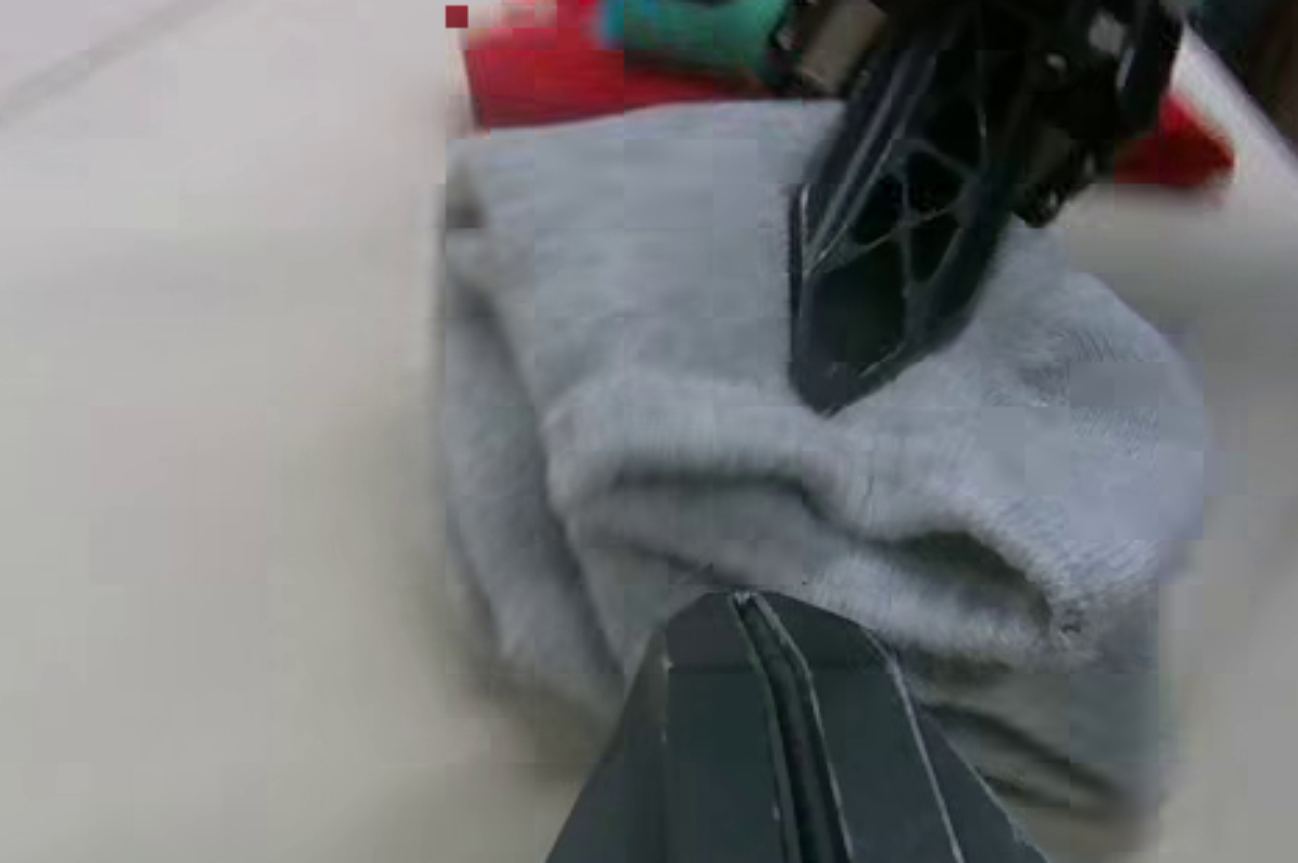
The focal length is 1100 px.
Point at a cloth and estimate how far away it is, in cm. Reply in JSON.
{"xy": [998, 510], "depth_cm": 11.2}
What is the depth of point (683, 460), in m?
0.115
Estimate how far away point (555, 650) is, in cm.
13.2
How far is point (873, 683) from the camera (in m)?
0.073
